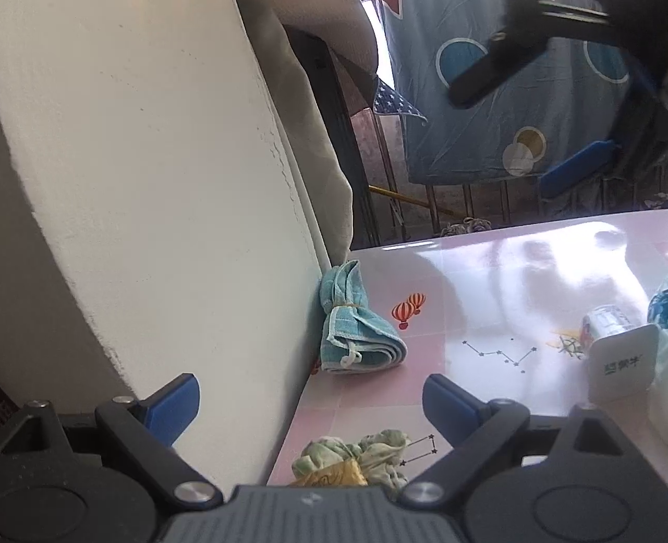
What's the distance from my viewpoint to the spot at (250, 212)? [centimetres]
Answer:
Estimated at 32.2 cm.
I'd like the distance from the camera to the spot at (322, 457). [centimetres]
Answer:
Close to 23.8 cm.
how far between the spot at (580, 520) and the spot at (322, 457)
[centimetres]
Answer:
Estimated: 21.6 cm.
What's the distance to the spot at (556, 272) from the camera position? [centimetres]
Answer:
39.9 cm.
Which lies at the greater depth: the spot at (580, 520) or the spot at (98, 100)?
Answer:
Probably the spot at (98, 100).
